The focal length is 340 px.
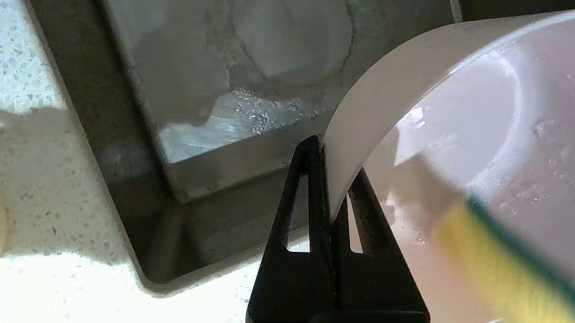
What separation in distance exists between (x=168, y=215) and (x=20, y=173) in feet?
0.57

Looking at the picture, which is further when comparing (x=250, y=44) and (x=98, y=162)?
(x=250, y=44)

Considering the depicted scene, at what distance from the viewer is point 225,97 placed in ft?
1.44

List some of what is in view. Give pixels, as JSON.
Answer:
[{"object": "bowl", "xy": [502, 129]}]

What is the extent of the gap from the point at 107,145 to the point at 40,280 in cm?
9.9

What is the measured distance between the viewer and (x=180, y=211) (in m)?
0.41

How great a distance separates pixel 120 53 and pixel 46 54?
8.07 inches

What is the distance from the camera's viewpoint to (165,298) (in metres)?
0.24

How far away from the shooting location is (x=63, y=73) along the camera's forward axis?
0.713 feet

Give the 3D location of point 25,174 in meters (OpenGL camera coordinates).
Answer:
(-0.165, -0.008, -0.211)

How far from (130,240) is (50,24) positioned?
0.502 ft

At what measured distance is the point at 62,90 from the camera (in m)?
0.21

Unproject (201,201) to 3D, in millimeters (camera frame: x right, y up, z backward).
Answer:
(-109, -51, -434)

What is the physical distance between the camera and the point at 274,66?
0.45 m

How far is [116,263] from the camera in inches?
8.99

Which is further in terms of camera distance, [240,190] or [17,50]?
[240,190]

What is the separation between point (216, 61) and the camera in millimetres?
430
